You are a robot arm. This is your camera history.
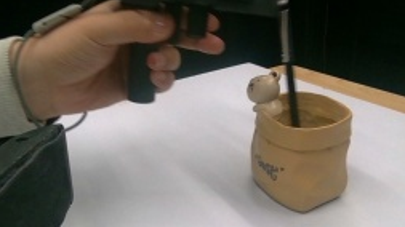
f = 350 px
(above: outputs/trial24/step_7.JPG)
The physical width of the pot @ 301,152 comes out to eight centimetres.
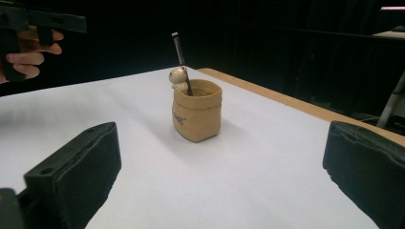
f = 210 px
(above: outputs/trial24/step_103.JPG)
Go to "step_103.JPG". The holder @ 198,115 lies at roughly thirty centimetres from the camera.
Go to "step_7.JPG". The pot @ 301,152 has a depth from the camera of twenty-six centimetres.
